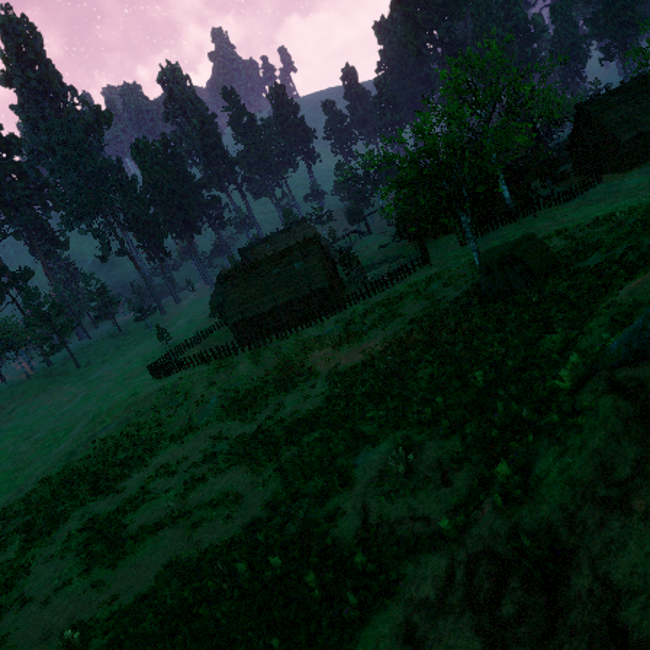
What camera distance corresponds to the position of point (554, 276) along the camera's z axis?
21.2 meters

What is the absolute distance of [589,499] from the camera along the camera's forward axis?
21.1ft

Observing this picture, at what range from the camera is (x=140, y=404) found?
3697cm

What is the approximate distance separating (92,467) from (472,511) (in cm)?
2940

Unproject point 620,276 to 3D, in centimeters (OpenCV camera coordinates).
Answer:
(1014, -168, 1616)

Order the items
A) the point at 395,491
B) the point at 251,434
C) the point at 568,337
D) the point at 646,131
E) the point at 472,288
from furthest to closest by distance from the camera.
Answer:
1. the point at 646,131
2. the point at 472,288
3. the point at 251,434
4. the point at 568,337
5. the point at 395,491

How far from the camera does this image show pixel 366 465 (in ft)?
44.2

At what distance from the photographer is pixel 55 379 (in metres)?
69.6

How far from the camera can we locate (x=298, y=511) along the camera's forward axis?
13777 millimetres

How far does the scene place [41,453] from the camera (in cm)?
4065

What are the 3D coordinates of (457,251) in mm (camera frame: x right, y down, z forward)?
(12118, -6726, 42628)

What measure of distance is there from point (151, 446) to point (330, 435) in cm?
1708

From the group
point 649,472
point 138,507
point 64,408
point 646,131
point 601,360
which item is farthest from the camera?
point 64,408

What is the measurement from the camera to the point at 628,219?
2215cm

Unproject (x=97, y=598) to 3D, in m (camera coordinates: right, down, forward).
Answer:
(-7.89, 9.48, 16.18)

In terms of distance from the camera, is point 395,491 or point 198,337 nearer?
point 395,491

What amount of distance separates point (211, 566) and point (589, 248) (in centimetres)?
2043

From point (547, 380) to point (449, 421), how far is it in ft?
9.41

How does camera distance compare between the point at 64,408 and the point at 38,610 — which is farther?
the point at 64,408

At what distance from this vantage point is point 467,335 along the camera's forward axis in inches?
791

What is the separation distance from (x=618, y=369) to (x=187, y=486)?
19.1 meters

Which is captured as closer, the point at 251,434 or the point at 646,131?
the point at 251,434

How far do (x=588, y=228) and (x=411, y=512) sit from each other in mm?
29129
